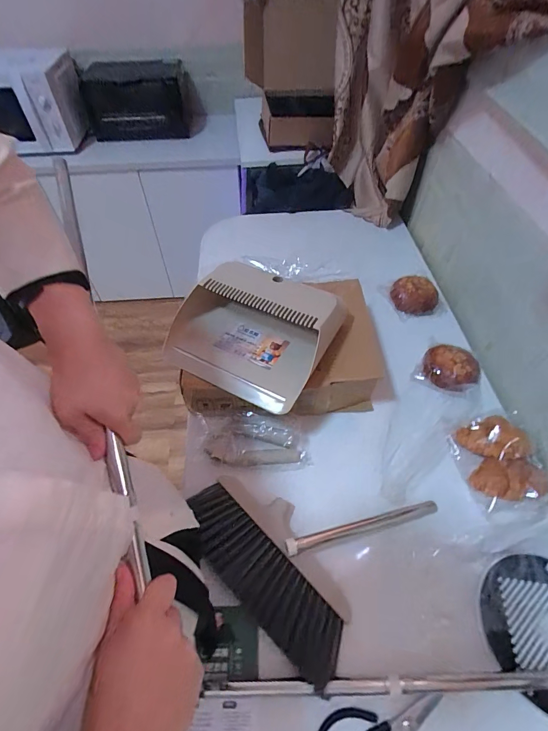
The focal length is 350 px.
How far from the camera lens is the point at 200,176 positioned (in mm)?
1297

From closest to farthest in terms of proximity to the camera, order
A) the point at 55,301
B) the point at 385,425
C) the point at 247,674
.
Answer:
the point at 55,301, the point at 247,674, the point at 385,425

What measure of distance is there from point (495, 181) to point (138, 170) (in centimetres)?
113.9

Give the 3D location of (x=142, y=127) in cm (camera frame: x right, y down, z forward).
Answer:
(-50.7, -91.3, 133.4)

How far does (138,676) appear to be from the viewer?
0.256m

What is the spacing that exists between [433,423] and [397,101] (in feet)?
2.546

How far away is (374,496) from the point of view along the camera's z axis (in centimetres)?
58.8

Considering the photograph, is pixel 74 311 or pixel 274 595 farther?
pixel 274 595

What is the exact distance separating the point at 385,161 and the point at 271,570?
3.668ft

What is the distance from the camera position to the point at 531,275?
25.85 inches

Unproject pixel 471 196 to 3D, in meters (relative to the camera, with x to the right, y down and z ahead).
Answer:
(0.450, -0.386, 0.829)

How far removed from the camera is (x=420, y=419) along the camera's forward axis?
0.665m

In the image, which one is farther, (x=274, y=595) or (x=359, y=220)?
(x=359, y=220)

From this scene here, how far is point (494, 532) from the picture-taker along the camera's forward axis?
0.531 m

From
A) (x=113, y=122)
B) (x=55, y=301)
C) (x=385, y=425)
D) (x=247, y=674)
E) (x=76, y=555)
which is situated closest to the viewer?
(x=76, y=555)

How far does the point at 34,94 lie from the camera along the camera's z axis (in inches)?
41.89

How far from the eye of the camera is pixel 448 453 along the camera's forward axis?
0.621m

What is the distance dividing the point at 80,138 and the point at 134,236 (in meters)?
0.371

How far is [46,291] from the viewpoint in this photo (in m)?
0.306

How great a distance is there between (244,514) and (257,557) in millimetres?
60

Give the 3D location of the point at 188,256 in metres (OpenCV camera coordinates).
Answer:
(-0.378, -0.477, 1.524)

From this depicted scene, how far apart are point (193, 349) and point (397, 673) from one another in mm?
536

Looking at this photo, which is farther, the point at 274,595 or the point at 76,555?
the point at 274,595
